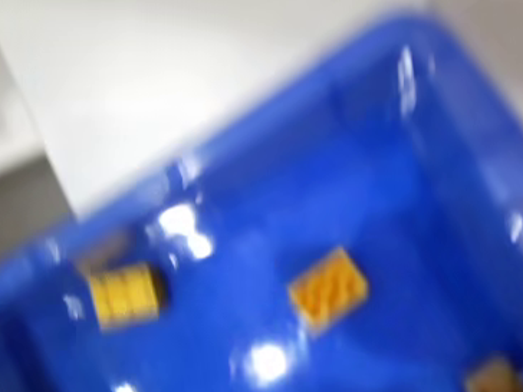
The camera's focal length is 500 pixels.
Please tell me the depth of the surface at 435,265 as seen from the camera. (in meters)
about 0.167 m
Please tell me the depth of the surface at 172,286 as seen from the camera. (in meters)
about 0.190 m
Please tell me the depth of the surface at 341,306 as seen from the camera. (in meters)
about 0.170 m
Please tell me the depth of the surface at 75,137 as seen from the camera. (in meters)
about 0.215 m
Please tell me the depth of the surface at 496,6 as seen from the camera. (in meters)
about 0.174 m
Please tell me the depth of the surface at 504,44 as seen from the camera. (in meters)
about 0.173 m
